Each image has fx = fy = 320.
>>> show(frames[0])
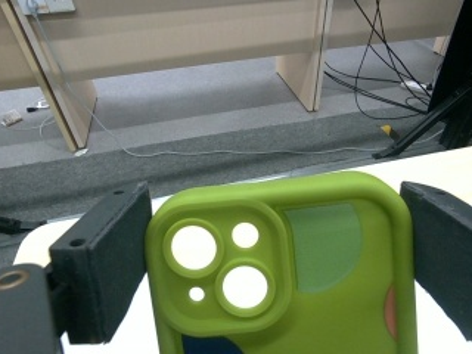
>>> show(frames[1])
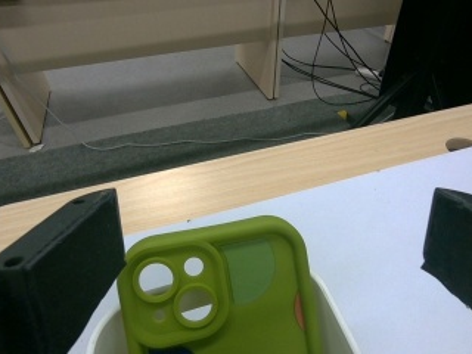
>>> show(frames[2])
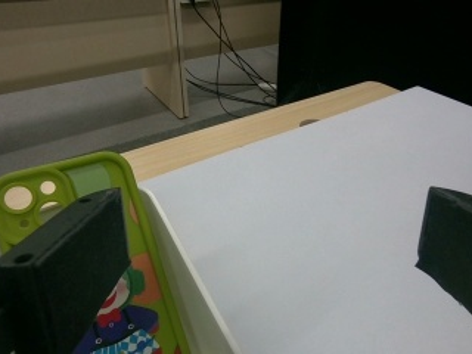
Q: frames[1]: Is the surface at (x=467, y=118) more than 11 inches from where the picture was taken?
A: yes
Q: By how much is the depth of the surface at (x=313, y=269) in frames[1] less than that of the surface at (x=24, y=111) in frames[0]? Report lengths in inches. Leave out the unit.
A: 65.2
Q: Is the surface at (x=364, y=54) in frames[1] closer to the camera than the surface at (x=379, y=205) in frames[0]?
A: no
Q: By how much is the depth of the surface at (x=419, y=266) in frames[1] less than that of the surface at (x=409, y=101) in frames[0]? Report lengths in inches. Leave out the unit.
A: 57.8
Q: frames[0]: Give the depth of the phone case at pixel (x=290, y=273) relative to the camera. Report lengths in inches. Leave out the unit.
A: 3.4
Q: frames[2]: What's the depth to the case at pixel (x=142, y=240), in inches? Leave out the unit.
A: 7.7
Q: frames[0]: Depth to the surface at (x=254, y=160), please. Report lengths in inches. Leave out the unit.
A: 56.6
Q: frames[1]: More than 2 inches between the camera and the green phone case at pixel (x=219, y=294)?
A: yes
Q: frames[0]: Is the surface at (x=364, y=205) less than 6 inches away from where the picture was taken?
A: yes
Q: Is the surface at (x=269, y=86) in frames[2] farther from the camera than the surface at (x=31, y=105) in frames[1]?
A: yes
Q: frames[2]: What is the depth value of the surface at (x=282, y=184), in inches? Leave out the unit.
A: 14.4
